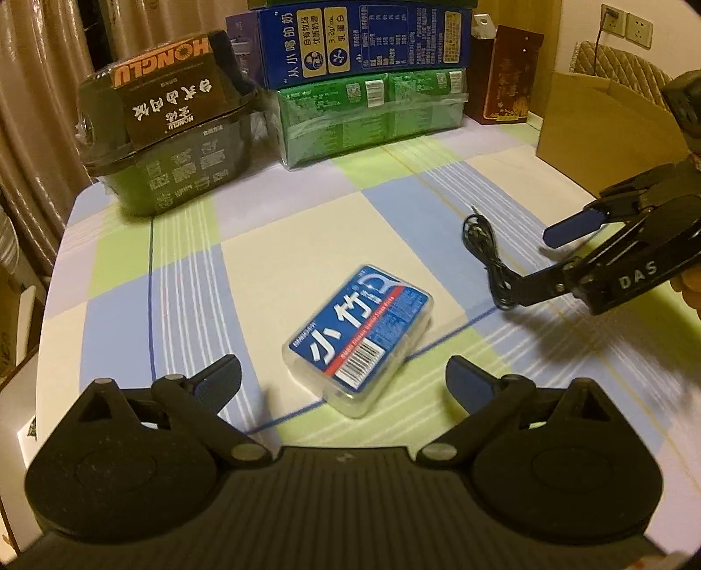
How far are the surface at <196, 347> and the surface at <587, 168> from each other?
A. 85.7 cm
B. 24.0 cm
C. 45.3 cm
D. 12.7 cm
C
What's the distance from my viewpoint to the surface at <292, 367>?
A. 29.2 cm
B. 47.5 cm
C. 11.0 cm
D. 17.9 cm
D
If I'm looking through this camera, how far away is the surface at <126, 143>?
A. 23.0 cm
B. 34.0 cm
A
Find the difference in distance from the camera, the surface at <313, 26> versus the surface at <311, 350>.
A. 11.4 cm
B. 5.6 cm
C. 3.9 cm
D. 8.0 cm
D
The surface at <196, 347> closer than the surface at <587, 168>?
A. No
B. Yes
B
